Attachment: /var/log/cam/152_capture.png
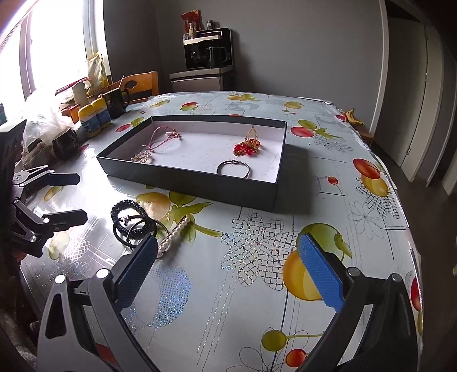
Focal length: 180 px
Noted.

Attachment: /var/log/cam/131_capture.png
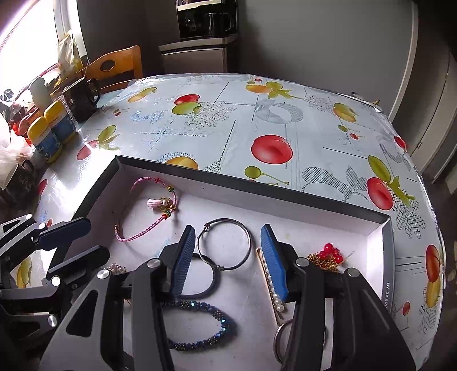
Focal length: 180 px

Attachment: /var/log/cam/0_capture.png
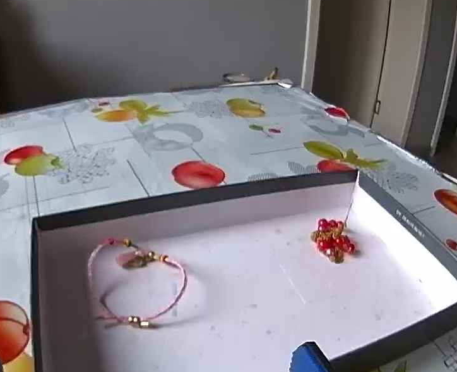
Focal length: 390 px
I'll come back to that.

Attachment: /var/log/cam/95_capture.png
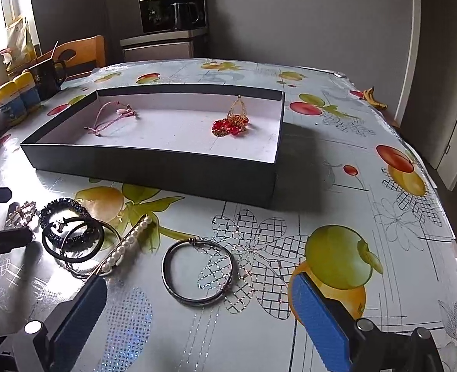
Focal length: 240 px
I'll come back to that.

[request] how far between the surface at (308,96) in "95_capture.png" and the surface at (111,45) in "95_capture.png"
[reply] 154.9 centimetres
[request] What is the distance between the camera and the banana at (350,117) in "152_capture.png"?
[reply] 88.7 centimetres
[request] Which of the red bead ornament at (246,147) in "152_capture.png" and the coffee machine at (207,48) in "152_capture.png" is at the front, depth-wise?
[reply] The red bead ornament
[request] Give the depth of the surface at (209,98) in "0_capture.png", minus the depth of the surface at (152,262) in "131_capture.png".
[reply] 55.8 centimetres
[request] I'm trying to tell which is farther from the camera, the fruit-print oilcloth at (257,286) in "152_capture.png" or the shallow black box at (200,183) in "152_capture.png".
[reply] The shallow black box
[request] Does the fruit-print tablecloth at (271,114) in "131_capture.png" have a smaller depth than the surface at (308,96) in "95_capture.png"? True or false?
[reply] True
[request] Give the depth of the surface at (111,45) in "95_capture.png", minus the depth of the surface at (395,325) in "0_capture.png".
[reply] 106.2 centimetres
